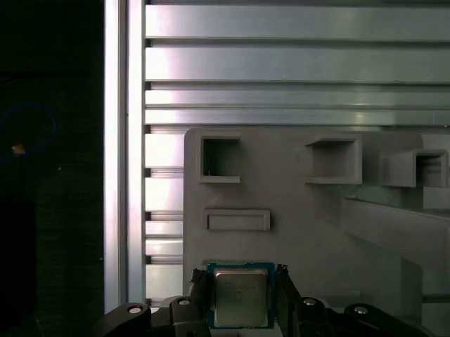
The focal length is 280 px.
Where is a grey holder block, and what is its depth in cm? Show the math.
Pixel: (420, 173)
Opposite edges: (414, 149), (414, 187)
Size in pixels = 187 - 149 = 38 px
Real size ≈ 2.9 cm
Depth = focal length * real size / size in pixels = 280 * 2.9 / 38 = 21.4 cm
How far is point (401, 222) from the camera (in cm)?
17.1
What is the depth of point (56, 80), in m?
1.112
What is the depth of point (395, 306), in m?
0.252
